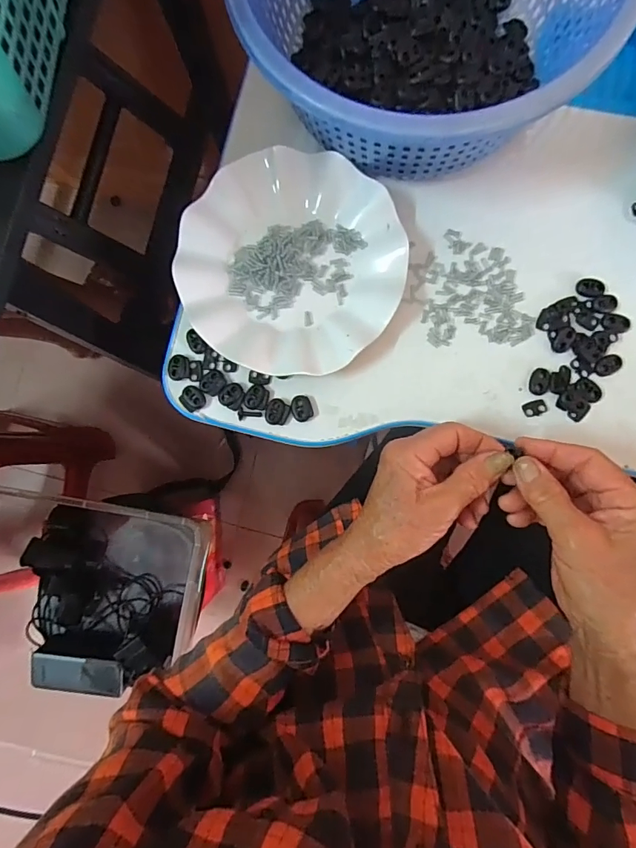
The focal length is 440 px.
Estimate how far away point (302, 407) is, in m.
0.359
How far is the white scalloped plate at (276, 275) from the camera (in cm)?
36.3
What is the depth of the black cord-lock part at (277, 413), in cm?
36.1
